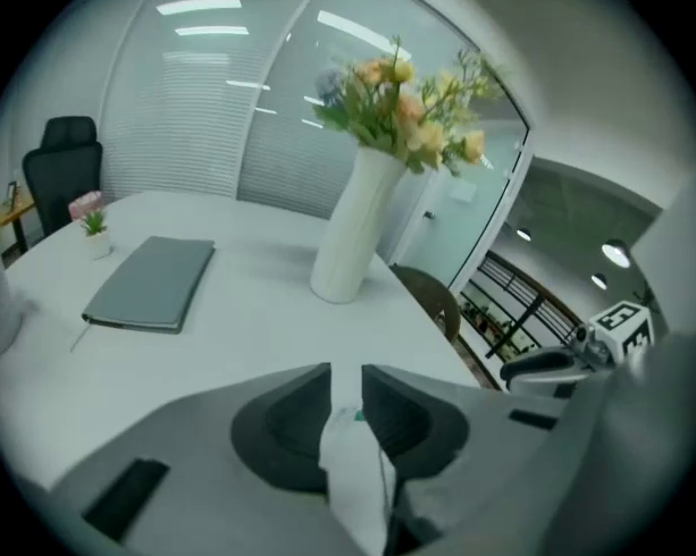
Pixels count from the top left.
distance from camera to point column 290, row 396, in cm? Approx. 6.4 centimeters.
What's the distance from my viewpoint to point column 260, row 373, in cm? Approx. 15.3 centimeters.
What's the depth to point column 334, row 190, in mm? Approx. 905 millimeters.
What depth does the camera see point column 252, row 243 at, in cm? Approx. 37.1 centimeters.
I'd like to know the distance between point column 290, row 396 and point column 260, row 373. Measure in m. Approx. 0.121 meters.
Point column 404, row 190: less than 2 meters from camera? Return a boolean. True
